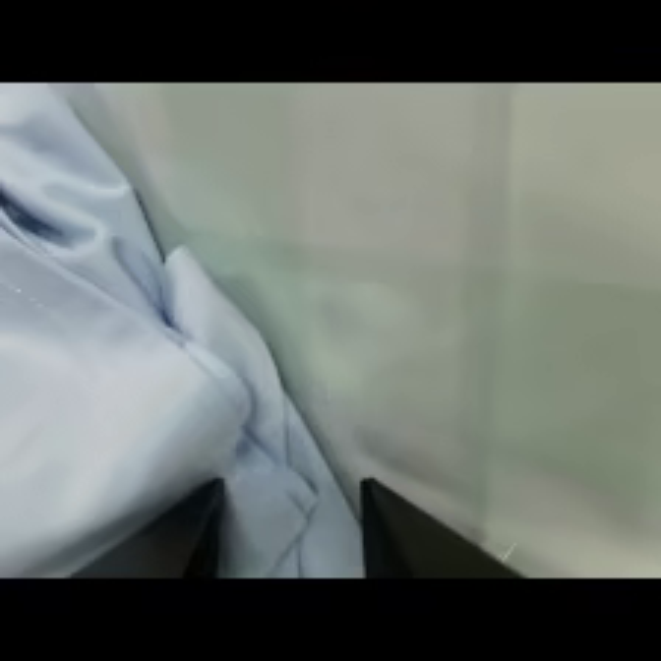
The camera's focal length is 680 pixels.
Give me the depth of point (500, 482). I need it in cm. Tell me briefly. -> 15.7 cm or so.
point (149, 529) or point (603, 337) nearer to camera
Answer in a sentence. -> I'd say point (603, 337).
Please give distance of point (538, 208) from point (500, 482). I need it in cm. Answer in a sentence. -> It comes to 6.5 cm.
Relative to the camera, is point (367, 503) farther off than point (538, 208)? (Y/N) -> Y
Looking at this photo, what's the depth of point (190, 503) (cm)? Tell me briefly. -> About 17.2 cm.
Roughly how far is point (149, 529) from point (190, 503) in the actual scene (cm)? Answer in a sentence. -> It's about 2.0 cm.
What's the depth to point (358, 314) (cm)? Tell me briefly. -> About 16.3 cm from the camera.
